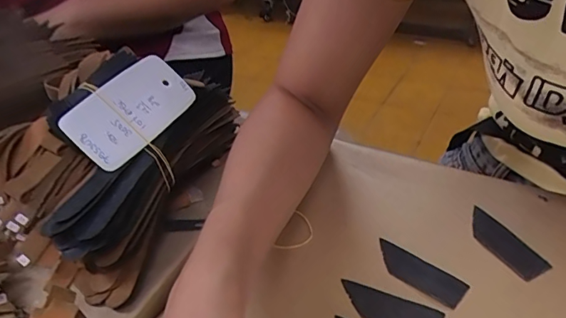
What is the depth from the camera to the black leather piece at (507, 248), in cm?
32.2
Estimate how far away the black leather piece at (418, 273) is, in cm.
31.1
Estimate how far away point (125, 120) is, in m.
0.351
